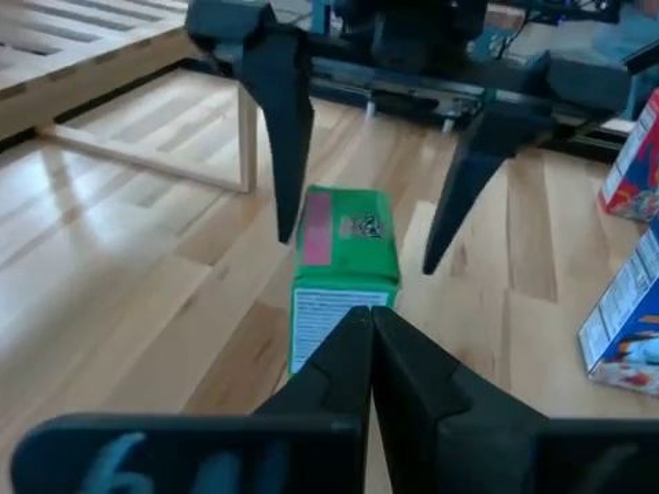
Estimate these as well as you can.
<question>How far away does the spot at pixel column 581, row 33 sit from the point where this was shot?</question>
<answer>61.3 in</answer>
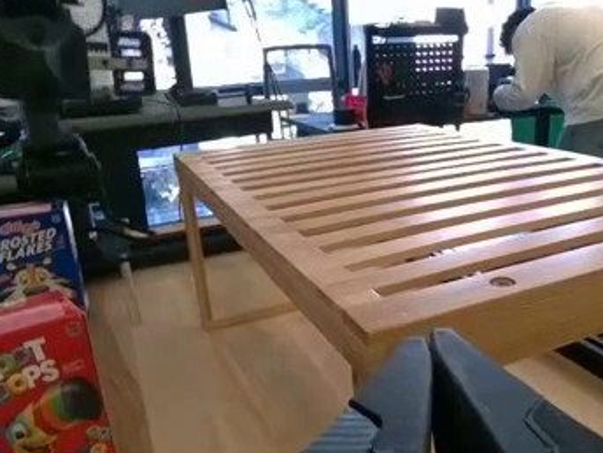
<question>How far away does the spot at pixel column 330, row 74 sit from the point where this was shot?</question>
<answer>149.5 in</answer>
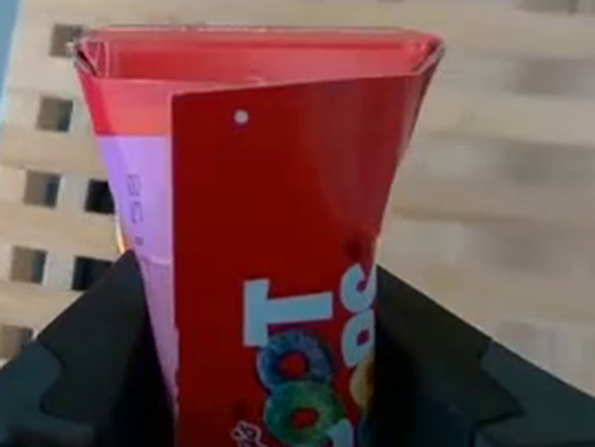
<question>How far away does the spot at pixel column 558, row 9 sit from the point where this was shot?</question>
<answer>8.9 in</answer>
